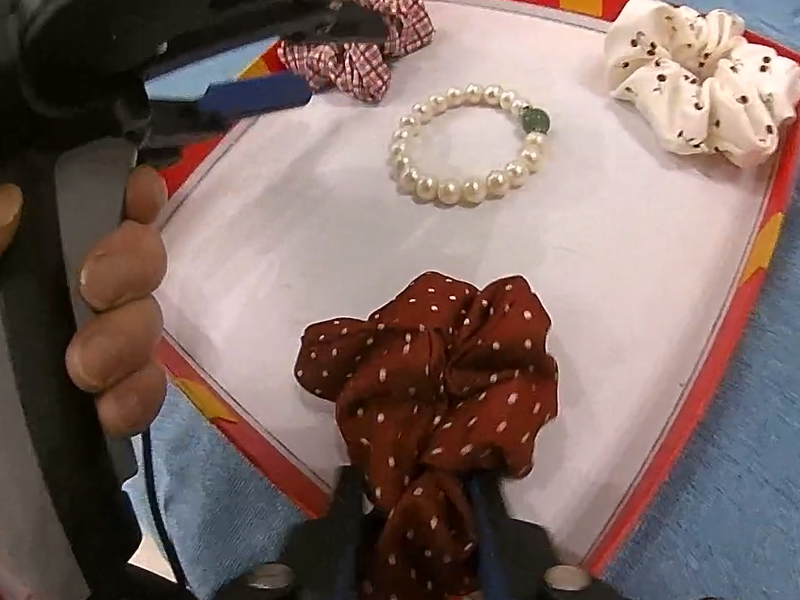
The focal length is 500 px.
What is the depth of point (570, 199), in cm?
17.0
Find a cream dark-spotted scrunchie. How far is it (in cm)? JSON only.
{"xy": [705, 82], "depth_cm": 14.5}
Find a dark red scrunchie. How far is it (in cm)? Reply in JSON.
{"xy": [435, 396], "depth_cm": 12.4}
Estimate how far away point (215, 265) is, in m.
0.21
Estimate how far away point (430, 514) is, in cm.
10.3
